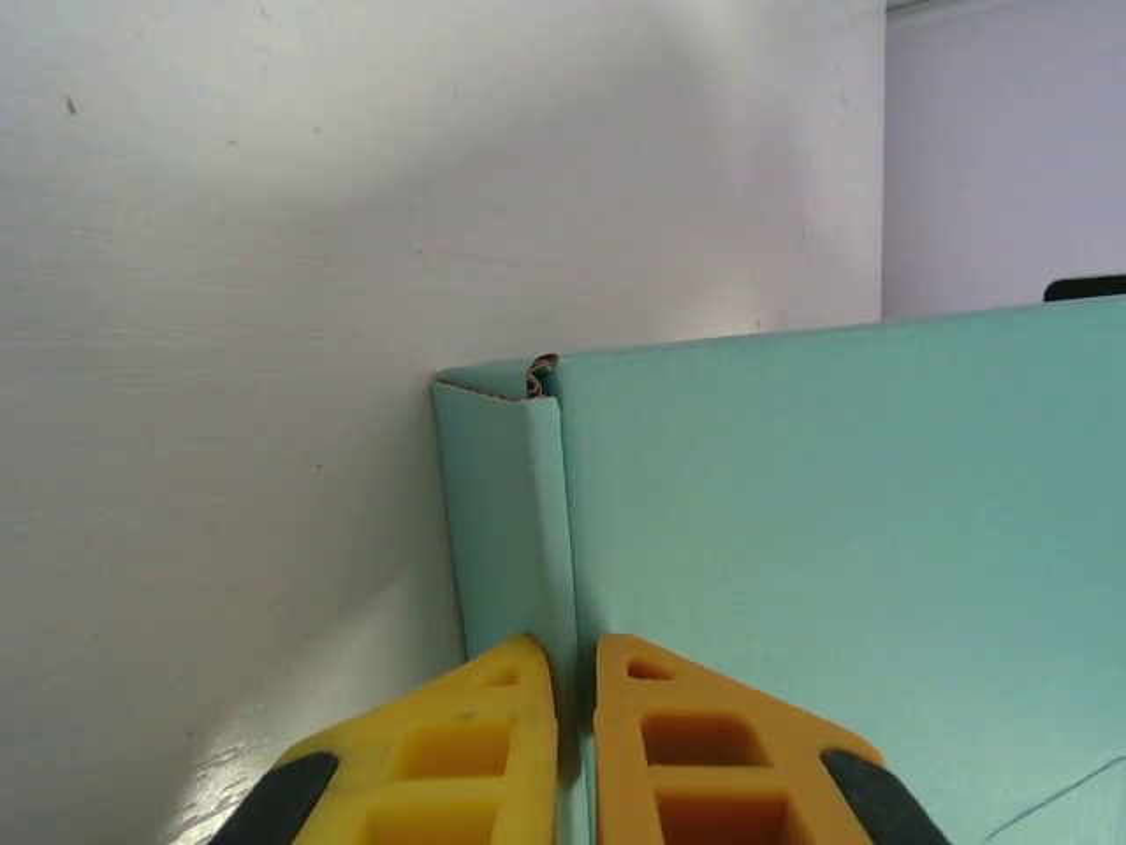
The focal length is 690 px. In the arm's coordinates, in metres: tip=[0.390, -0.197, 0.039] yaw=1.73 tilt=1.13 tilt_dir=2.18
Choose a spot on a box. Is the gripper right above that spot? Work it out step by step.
Box: at (847, 527)
Spot straight below the gripper: (400, 639)
Gap right in the picture ≈ 0.037 m
Gap up in the picture ≈ 0.017 m
Picture right, in the arm's axes = (cos(yaw), sin(yaw)) = (cos(1.73), sin(1.73)) = (-0.159, 0.987)
Picture up, in the arm's axes = (-sin(yaw), cos(yaw)) = (-0.987, -0.159)
Move = gap right · picture right + gap up · picture up = 0.037 · (-0.159, 0.987) + 0.017 · (-0.987, -0.159) = (-0.023, 0.034) m
Target = tip + move = (0.390, -0.197) + (-0.023, 0.034) = (0.367, -0.163) m
Distance to move = √((-0.023)² + 0.034²) = 0.041 m
Lined up (within 0.02 m)? 0.041 ≥ 0.02, so no
